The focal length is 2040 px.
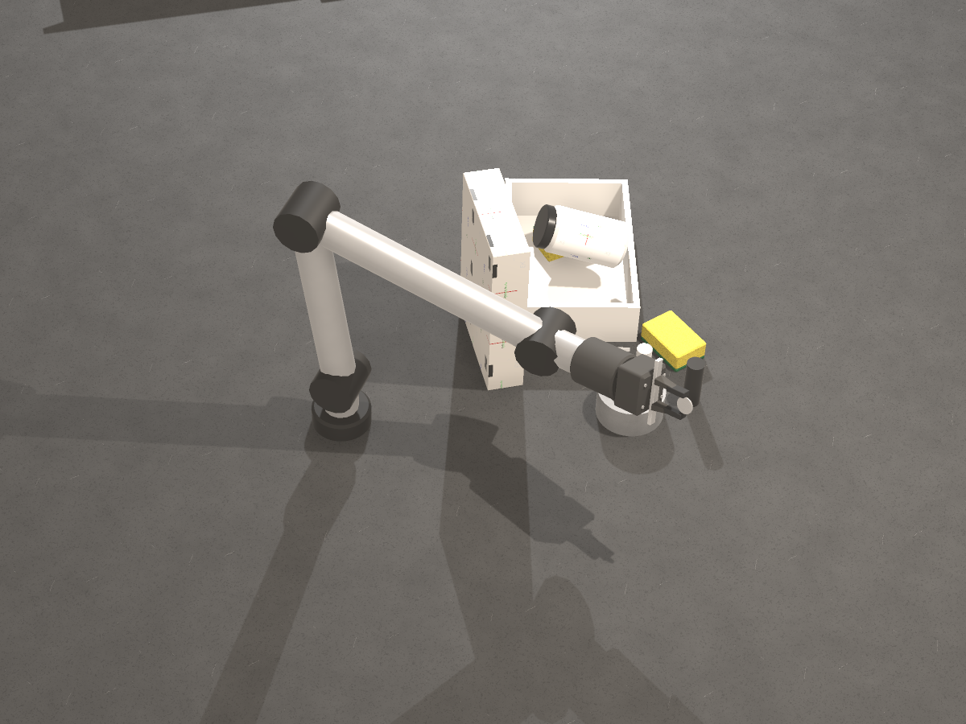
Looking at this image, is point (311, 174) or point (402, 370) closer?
point (402, 370)

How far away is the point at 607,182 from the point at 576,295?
21.3cm

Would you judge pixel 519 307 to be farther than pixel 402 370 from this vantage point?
No

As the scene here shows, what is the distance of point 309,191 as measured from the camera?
2762 millimetres

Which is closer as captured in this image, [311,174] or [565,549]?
[565,549]

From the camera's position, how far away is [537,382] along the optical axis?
3115mm

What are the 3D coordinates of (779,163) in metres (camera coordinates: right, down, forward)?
(0.507, -0.339, 3.490)

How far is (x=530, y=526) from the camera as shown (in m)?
2.916

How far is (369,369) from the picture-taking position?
2993 millimetres

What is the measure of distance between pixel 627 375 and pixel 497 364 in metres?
0.343

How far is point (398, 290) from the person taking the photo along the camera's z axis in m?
3.249

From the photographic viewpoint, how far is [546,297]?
3.242 meters

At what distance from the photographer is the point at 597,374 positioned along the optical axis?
2.798 meters

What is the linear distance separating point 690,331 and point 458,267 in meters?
0.399

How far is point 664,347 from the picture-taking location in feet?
10.280

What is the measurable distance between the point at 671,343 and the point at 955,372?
0.442 meters

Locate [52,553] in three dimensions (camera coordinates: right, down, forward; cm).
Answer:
(-60.3, 26.8, 286.0)
